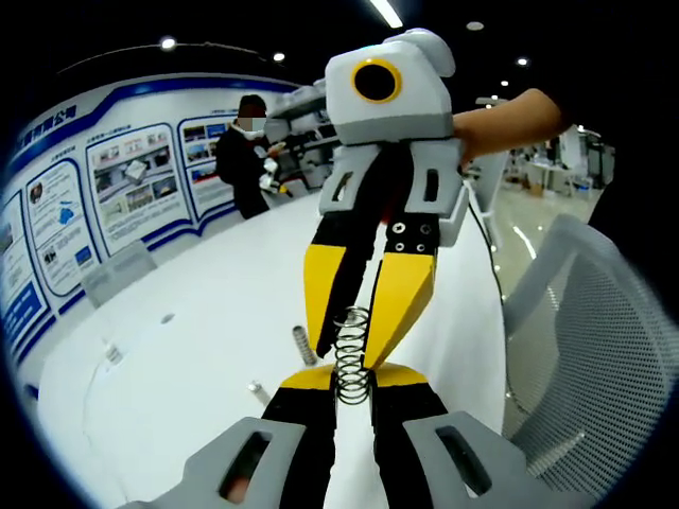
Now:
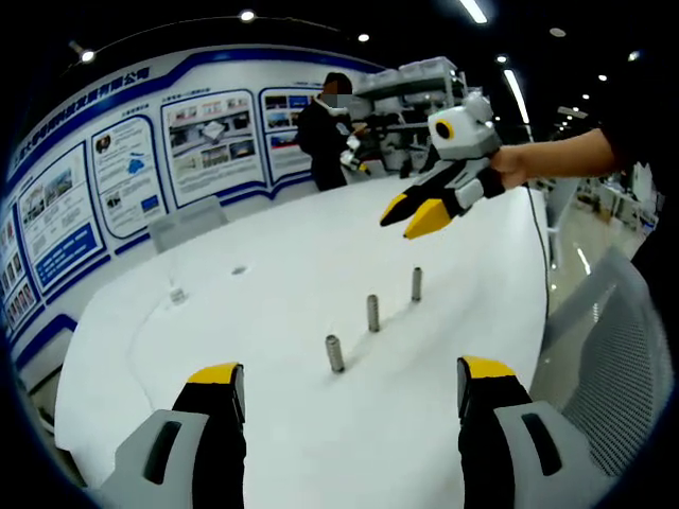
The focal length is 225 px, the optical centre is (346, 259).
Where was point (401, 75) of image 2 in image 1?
[316, 91]
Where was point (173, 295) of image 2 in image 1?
[109, 354]
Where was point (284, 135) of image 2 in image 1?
[204, 167]
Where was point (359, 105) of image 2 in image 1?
[276, 127]
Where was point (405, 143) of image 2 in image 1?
[325, 159]
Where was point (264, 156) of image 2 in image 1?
[187, 191]
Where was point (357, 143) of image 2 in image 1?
[274, 165]
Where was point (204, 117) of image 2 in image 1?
[126, 156]
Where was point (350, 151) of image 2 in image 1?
[268, 174]
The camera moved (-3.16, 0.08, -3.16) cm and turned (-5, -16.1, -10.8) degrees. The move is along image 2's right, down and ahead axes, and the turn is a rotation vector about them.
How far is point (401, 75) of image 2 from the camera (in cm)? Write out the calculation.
In image 1: (316, 91)
Lens distortion: too large to triangulate
Depth by eye ≈ 185.8 cm
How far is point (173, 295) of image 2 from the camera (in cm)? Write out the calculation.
In image 1: (109, 354)
Lens distortion: too large to triangulate
Depth by eye ≈ 38.5 cm
